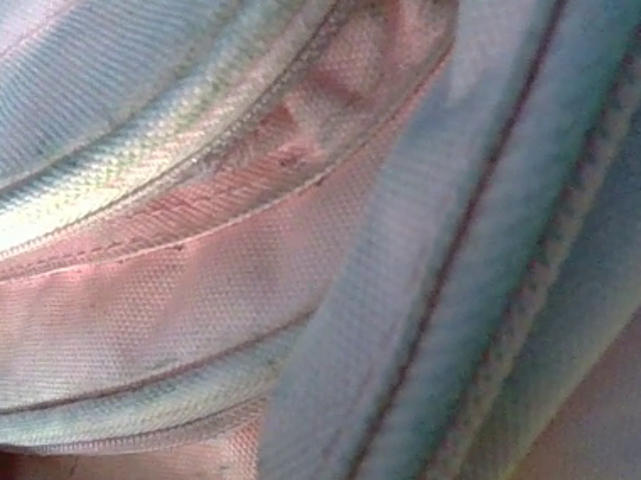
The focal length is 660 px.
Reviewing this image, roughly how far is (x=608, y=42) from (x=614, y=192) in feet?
0.046

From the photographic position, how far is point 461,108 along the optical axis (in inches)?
2.66

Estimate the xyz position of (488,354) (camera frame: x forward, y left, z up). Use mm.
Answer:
(63, -16, -11)

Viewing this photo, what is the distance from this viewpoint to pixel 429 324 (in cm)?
6.3

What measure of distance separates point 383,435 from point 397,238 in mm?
20

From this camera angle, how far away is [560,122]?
62 mm

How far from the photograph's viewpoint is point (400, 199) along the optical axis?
68 mm

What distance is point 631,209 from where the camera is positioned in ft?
0.220

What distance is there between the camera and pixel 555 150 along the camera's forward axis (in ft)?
0.204

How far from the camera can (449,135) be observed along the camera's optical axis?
0.221 ft

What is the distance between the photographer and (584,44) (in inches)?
2.47

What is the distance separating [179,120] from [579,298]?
6.6cm

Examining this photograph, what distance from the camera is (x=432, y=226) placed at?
65 millimetres

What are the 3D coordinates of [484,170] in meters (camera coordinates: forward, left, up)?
(0.064, -0.016, 0.006)

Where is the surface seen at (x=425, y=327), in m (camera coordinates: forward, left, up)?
(0.063, -0.010, -0.008)
